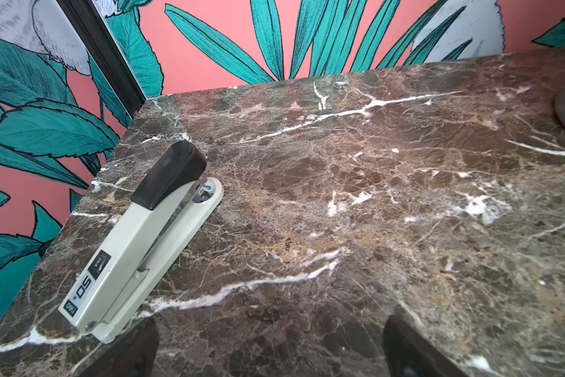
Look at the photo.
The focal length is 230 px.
Prompt: Current distance from fingertips to the white-and-black stapler at 139,247? Give it in m.
Response: Close to 0.125 m.

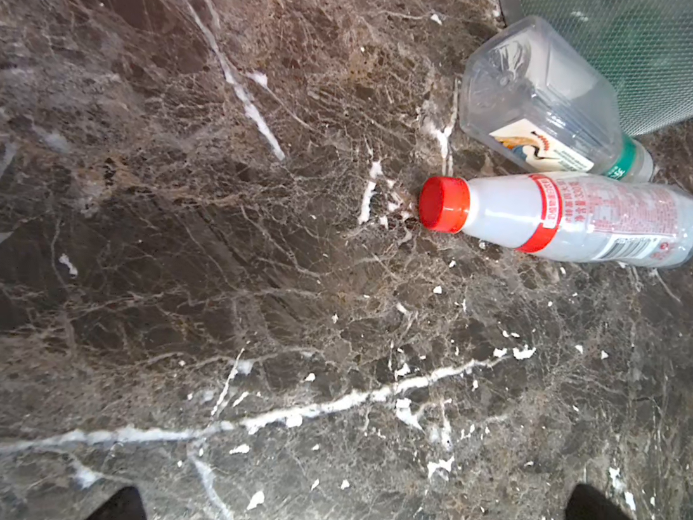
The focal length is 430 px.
Prompt: Current distance from fingertips to the red-capped bottle? Give it in m.
Response: Close to 0.222 m.

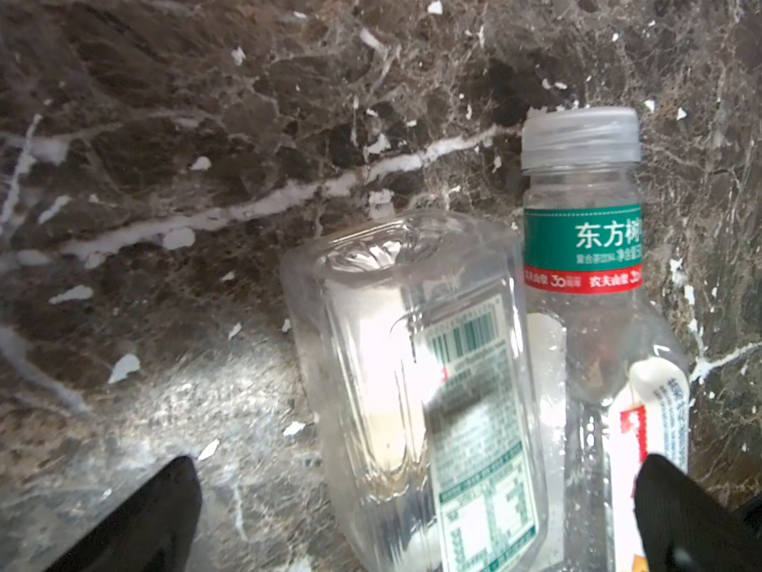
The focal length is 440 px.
Prompt: Current distance from fingertips to the yellow-labelled bottle? Give it in m.
Response: Close to 0.091 m.

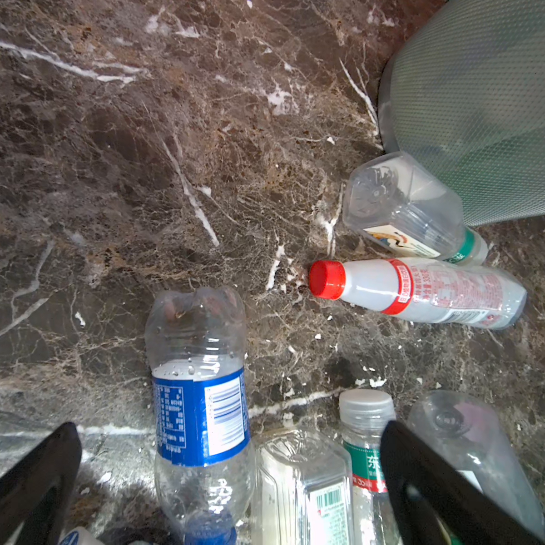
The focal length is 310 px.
Prompt: Current distance from fingertips to the blue label at 202,416? Give it in m.
Response: Close to 0.076 m.

